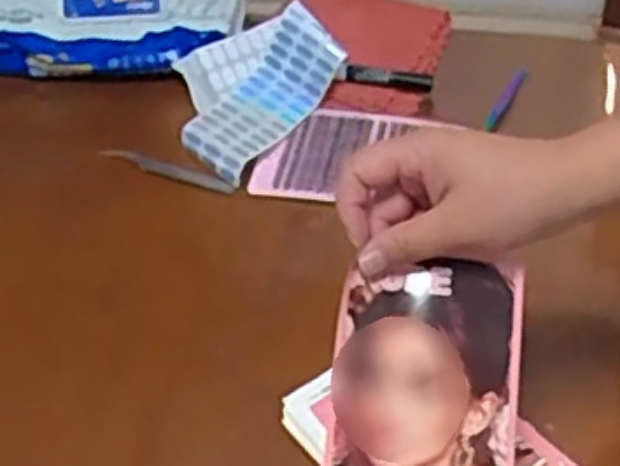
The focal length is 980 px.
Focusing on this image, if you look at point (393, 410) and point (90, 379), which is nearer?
point (393, 410)

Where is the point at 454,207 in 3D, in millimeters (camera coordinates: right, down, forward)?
(75, -13, 505)

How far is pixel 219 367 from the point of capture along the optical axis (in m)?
0.731

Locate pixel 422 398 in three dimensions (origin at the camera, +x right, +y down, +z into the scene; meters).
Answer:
(0.059, 0.087, 0.508)

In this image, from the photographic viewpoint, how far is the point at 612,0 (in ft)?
6.168

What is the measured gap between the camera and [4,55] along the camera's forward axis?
0.948m

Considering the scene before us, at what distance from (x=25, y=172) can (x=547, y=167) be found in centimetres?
57.0

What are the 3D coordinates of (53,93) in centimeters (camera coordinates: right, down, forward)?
(-23.9, -13.0, 96.4)

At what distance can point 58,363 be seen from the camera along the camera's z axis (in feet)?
2.435

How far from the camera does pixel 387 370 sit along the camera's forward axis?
0.511m

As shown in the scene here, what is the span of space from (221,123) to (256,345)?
0.733 ft

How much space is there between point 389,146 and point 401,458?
0.164 metres

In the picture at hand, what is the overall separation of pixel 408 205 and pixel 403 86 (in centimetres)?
36.8

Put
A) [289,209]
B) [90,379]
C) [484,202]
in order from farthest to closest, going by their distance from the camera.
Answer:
1. [289,209]
2. [90,379]
3. [484,202]

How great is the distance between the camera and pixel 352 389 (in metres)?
0.503

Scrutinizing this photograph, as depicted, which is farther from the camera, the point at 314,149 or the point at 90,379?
the point at 314,149

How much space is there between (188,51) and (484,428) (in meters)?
0.520

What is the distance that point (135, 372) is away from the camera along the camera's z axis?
2.409 feet

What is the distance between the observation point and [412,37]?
3.003 ft

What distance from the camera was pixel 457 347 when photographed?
0.521 metres

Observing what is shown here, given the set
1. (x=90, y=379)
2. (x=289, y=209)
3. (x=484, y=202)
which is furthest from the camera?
(x=289, y=209)

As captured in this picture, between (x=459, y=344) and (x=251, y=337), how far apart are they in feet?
0.839

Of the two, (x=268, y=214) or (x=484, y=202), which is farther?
(x=268, y=214)
